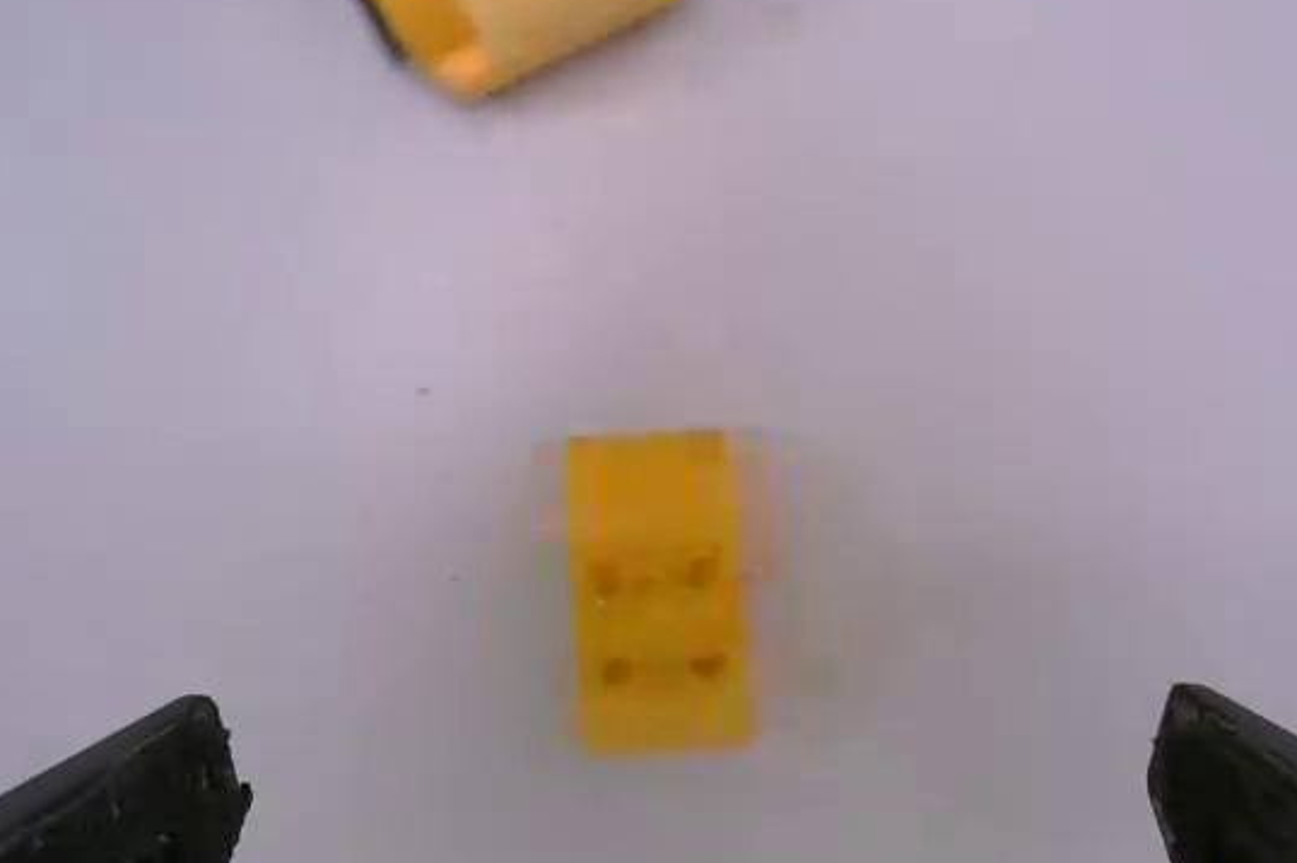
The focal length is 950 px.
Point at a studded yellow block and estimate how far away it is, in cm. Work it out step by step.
Position in the image: (654, 531)
Endpoints: (651, 434), (666, 749)
Apparent size = √((666 - 651)² + (749 - 434)²) = 315 px
Real size ≈ 5.9 cm
Depth = focal length · real size / apparent size = 950 · 5.9 / 315 = 17.8 cm
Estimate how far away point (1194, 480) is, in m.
0.20
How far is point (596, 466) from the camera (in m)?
0.18
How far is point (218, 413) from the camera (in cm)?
18.3
